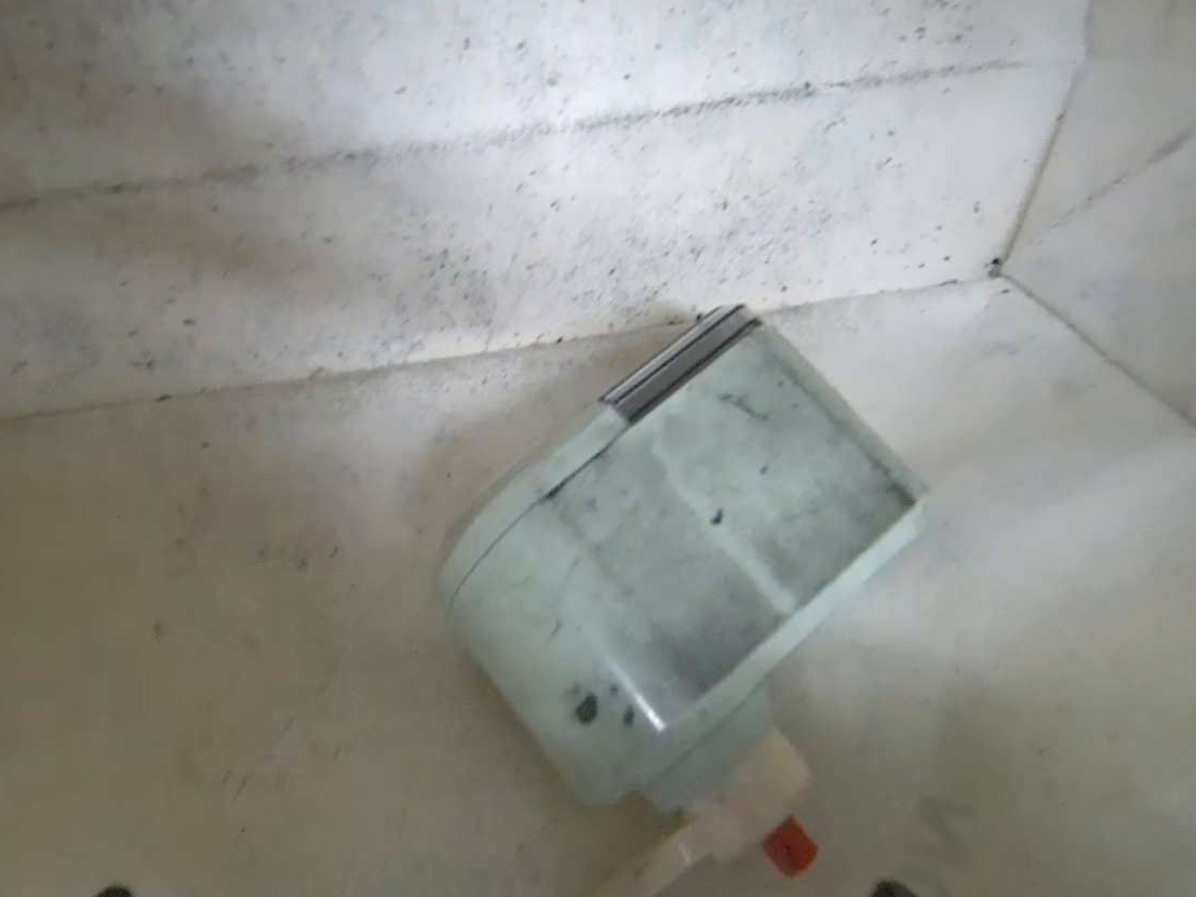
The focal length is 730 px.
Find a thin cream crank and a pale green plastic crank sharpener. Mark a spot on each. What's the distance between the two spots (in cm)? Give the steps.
Thin cream crank: pixel (629, 885), depth ≈ 15.2 cm
Pale green plastic crank sharpener: pixel (672, 566), depth ≈ 14.0 cm
Difference in the image plane ≈ 6.3 cm
Depth difference = 15.2 - 14.0 = 1.2 cm
Straight-line distance = √(difference in the image plane² + depth difference²) = √(6.3² + 1.2²) = 6.4 cm
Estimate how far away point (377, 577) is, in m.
0.190
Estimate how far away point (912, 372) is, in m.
0.219
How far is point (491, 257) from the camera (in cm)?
20.8
